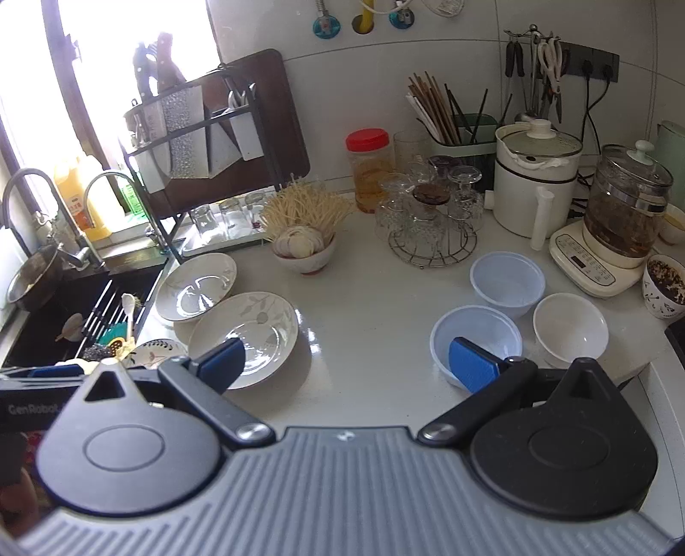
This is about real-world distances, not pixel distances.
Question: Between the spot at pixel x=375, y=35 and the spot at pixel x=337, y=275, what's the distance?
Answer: About 19.9 in.

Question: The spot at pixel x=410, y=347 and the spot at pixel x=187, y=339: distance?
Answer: About 15.0 in.

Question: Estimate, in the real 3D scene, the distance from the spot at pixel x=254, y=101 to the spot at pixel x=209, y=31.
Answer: About 10.5 in.

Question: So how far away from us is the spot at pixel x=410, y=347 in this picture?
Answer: About 16.9 in.

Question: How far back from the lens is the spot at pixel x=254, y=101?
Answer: About 19.3 in.

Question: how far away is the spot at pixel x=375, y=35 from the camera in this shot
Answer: About 21.2 in.

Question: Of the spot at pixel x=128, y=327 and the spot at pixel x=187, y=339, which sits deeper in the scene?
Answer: The spot at pixel x=128, y=327.

